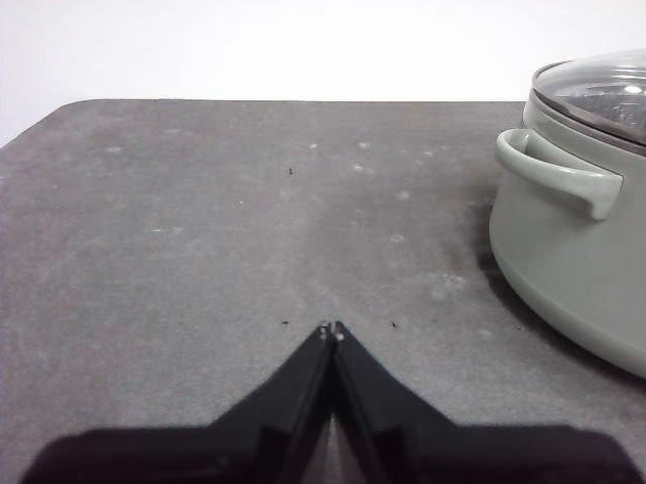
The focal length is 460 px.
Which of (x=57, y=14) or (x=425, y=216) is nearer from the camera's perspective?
(x=425, y=216)

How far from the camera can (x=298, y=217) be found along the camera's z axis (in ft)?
1.432

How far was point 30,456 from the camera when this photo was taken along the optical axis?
0.233 m

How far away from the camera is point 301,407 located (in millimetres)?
84

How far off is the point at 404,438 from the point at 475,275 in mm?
327

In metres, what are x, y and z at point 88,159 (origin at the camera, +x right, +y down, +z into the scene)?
(-0.272, -0.096, 0.547)

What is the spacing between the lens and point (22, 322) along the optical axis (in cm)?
31.2

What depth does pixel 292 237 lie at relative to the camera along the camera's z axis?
406 millimetres

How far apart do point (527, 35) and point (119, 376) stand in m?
0.750

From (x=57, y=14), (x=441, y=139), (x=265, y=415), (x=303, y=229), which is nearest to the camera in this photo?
(x=265, y=415)

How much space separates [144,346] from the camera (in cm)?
29.5

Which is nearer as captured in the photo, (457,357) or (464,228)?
(457,357)

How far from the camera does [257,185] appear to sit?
494mm

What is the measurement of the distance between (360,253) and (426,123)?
1.176 ft

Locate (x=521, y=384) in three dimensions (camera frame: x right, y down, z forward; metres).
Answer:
(0.117, 0.084, 0.274)

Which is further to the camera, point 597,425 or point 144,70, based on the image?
point 144,70

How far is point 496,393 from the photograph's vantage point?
0.268m

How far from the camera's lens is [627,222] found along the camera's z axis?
0.227 meters

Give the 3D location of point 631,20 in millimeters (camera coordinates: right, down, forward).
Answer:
(480, -345, 715)

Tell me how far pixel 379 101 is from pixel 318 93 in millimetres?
101

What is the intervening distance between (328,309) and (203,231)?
149mm

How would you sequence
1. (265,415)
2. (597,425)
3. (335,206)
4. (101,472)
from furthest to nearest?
1. (335,206)
2. (597,425)
3. (265,415)
4. (101,472)

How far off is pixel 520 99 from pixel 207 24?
0.520 metres
